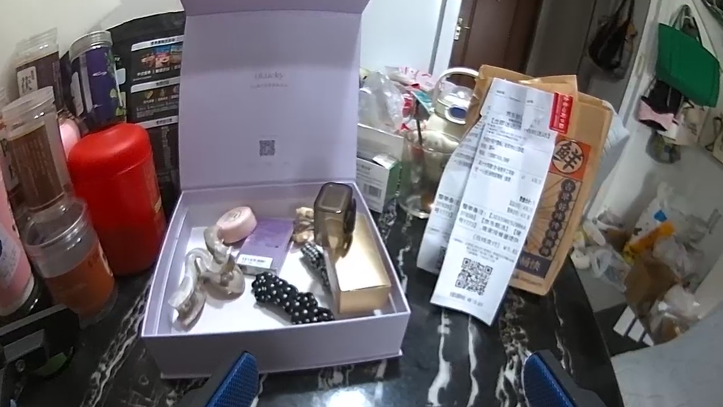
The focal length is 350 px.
Which direction word would guide someone correctly about where the receipt located at x=505, y=184 is relative to the red canister located at x=113, y=174, right or left?
=> right
Would it be wrong to deny that the red canister located at x=113, y=174 is to the left of the receipt located at x=505, y=184, from the camera's perspective?
=> yes
